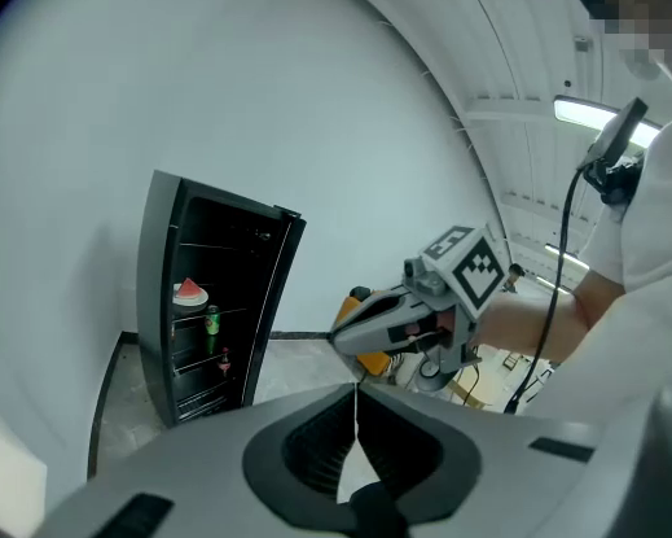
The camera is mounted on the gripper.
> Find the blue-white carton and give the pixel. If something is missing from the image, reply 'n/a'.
n/a
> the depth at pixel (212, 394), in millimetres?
780 mm
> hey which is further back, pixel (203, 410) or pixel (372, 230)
pixel (372, 230)
